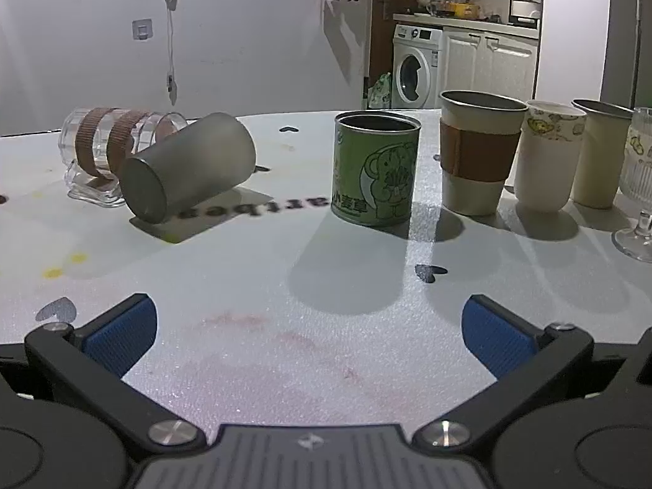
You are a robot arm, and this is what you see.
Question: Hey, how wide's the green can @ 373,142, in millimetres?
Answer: 68

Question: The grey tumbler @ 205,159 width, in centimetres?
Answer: 6.2

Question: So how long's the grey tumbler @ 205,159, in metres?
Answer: 0.126

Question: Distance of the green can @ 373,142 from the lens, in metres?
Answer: 0.358

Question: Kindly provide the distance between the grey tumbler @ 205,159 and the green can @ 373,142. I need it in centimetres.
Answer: 14.1

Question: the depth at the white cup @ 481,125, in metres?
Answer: 0.363

